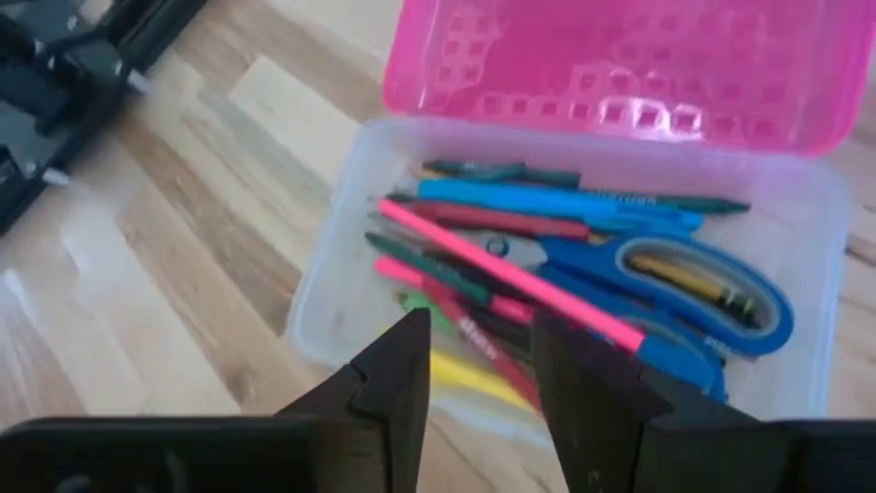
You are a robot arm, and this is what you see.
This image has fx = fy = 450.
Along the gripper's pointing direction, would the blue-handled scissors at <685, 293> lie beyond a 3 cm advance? Yep.
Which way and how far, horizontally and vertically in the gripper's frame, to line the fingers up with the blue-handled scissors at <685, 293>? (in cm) right: 8.8, down: 2.3
